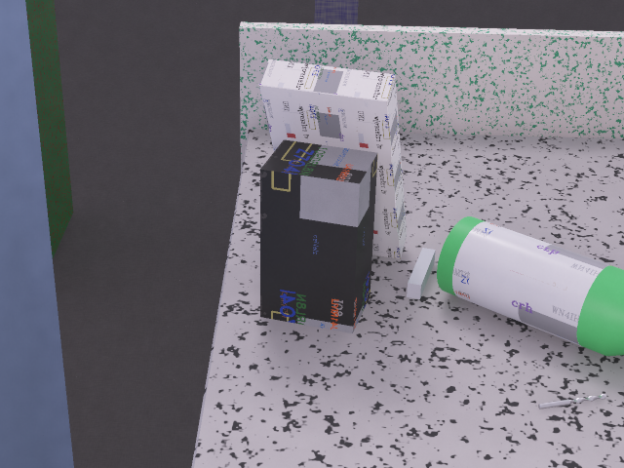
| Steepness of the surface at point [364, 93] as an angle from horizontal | 29 deg |
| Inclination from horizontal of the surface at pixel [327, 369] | 0 deg |
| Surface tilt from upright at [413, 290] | 1 deg |
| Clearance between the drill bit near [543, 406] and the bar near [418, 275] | 6.4 inches |
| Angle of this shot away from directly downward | 61 deg |
